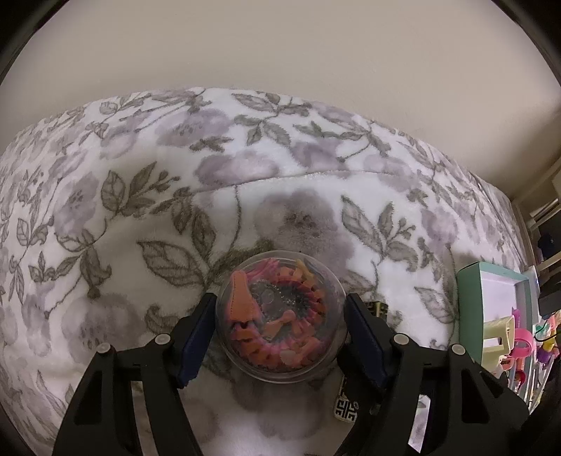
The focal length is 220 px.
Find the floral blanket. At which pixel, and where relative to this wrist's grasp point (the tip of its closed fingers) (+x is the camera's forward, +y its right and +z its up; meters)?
[175, 196], offset (0.015, -0.077, 0.068)

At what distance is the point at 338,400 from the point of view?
0.334ft

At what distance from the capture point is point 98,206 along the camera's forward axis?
0.13 m

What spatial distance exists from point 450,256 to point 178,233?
0.25 meters

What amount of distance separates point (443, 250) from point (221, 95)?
0.30 meters

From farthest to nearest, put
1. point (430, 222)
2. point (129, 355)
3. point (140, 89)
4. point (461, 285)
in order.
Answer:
point (140, 89), point (430, 222), point (461, 285), point (129, 355)

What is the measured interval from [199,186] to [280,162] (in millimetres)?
70

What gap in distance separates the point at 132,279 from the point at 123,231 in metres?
0.04

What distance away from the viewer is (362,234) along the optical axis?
159 millimetres

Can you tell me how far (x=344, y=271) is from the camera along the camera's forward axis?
145 millimetres

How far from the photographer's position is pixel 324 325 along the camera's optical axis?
107 mm

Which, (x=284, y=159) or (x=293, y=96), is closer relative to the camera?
(x=284, y=159)

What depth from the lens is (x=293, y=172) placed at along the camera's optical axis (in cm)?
17.3

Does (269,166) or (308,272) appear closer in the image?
(308,272)

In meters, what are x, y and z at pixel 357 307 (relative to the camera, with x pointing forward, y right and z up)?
(0.100, 0.039, -0.033)

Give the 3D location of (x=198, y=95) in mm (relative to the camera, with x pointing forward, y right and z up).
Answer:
(204, -98, 177)

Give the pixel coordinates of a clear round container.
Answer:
(281, 317)

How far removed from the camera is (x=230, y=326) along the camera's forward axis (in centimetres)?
9.4

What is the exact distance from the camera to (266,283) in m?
0.11
